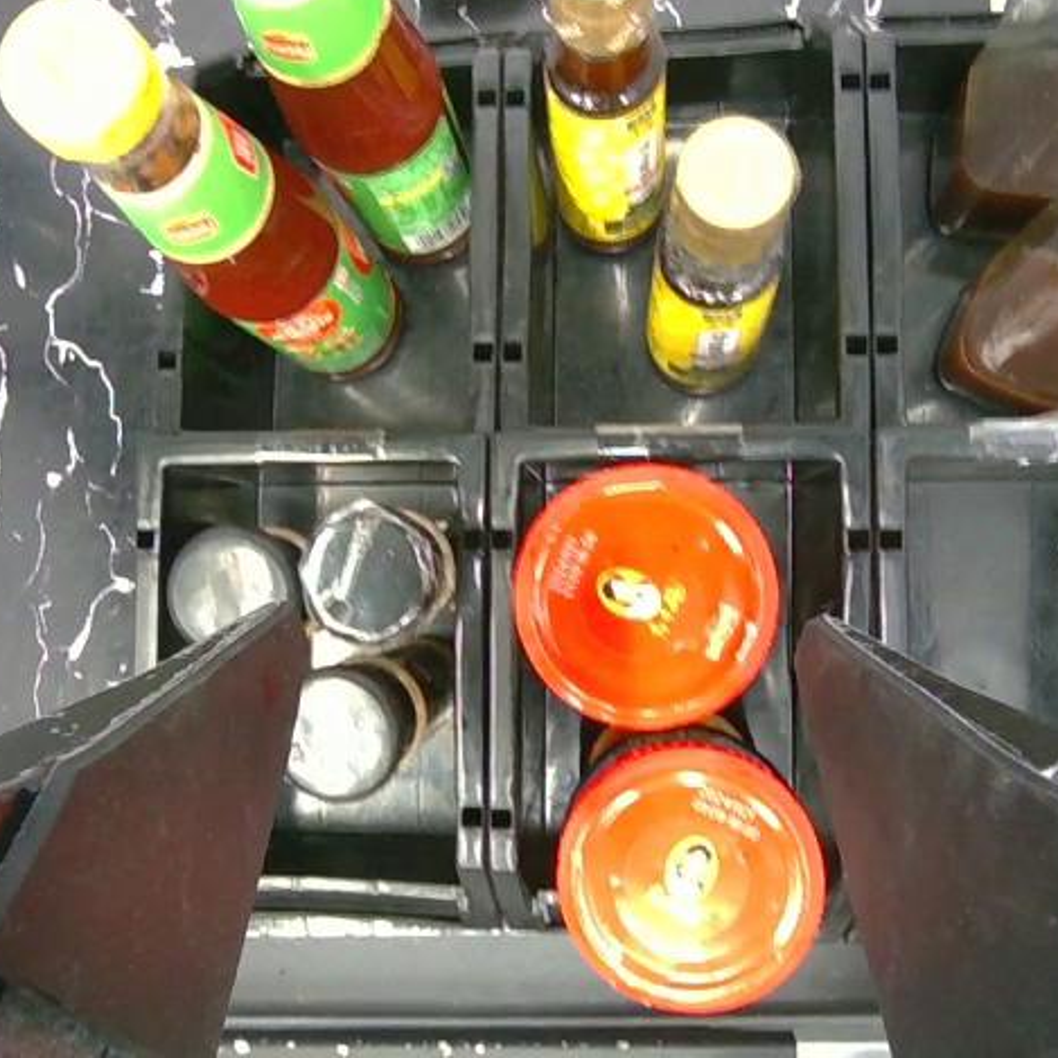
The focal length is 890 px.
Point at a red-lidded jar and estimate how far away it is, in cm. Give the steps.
Location: (691, 860)
Endpoints: (691, 729), (691, 1011)
Apparent size = 1011 - 729 = 282 px
Real size ≈ 6.7 cm
Depth = focal length * real size / apparent size = 890 * 6.7 / 282 = 21.1 cm
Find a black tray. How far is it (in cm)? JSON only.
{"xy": [391, 853], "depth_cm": 34.3}
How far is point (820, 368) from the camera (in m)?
0.31
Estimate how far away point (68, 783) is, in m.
0.08
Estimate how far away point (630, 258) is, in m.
0.37
